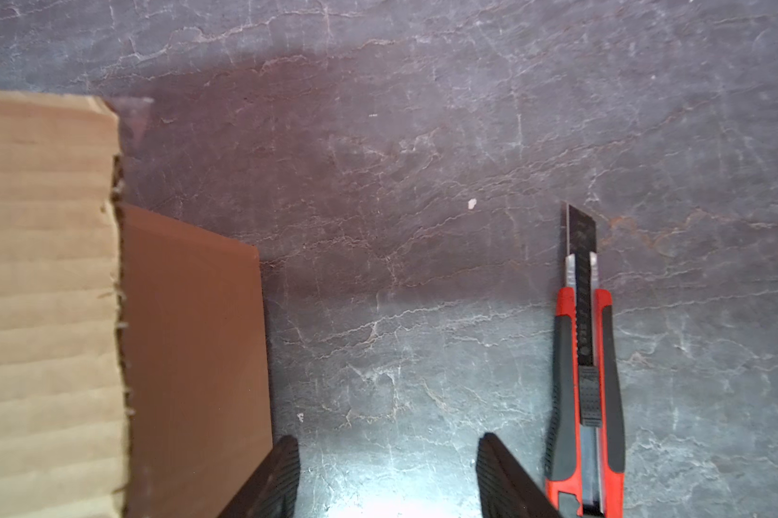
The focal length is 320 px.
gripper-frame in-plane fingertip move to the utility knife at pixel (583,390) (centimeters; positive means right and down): 12, 5
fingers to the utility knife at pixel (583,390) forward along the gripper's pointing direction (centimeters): 8
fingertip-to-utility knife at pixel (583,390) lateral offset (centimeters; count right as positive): 12
